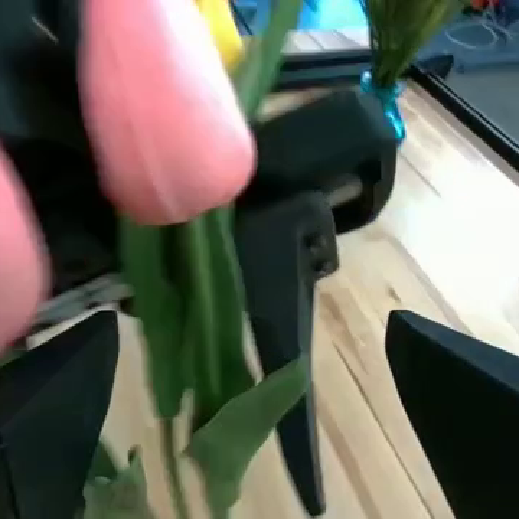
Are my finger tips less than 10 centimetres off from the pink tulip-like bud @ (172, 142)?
yes
